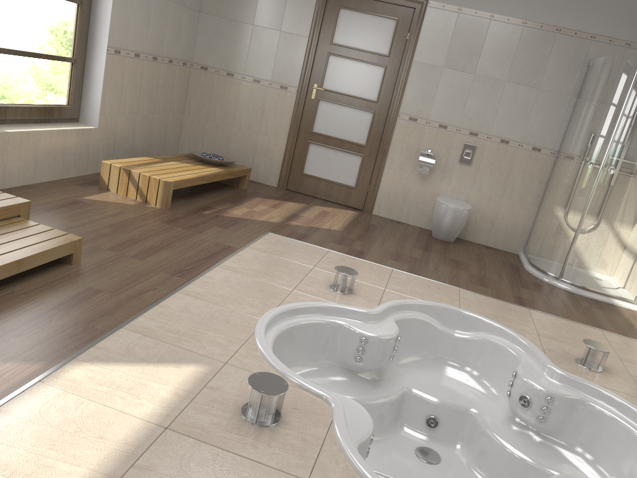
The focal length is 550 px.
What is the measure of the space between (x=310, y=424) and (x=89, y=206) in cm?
260

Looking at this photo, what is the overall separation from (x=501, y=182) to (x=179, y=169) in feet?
10.1

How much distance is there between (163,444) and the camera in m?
1.76

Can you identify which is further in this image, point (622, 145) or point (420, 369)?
point (622, 145)

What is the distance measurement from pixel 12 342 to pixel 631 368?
3286 millimetres

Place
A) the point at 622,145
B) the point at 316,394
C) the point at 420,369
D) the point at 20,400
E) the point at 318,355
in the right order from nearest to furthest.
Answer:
1. the point at 20,400
2. the point at 316,394
3. the point at 318,355
4. the point at 420,369
5. the point at 622,145

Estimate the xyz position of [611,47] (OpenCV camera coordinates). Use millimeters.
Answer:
(2630, -1715, 4947)

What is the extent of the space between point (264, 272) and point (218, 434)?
1620 mm

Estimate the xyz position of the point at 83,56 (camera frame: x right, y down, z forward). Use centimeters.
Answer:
(-191, -148, 447)

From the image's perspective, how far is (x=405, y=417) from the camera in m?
3.28

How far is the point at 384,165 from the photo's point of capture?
565cm

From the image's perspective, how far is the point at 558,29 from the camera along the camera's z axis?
197 inches

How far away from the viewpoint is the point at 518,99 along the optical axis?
206 inches

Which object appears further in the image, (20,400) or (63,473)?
(20,400)

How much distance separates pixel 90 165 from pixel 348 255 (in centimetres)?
235

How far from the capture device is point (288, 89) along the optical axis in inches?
225

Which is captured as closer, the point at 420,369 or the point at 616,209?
the point at 420,369

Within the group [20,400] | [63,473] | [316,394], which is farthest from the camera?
[316,394]

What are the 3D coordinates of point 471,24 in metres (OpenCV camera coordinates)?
(1.43, -2.01, 5.18)

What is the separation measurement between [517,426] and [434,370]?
24.7 inches

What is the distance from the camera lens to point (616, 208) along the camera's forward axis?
14.5 feet

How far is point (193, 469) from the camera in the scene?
1682 mm

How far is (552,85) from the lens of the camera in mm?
5128
